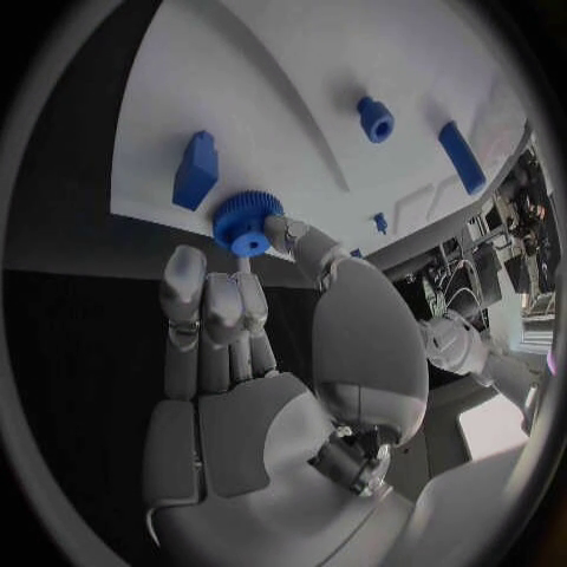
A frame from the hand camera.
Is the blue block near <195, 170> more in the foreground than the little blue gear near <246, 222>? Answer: yep
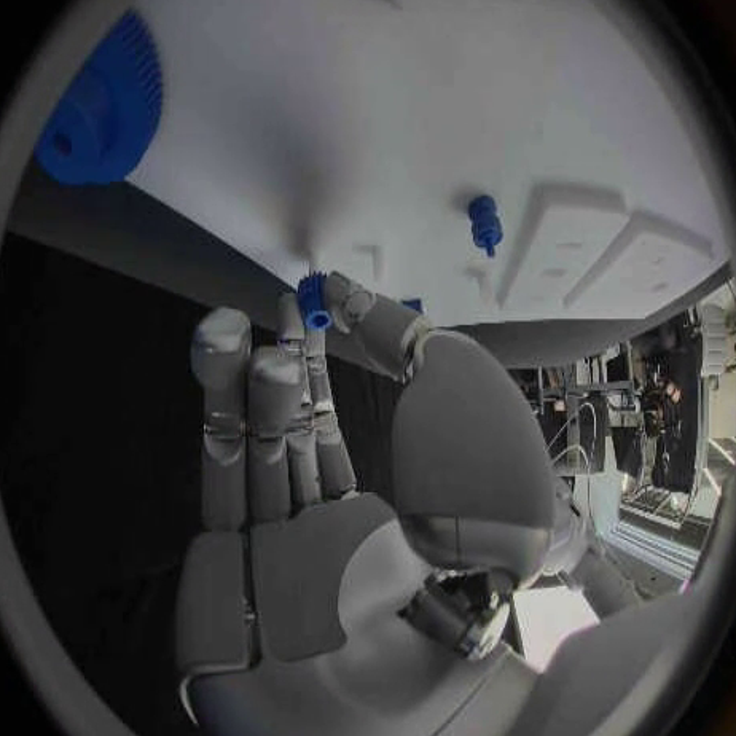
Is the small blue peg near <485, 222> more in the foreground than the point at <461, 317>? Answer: yep
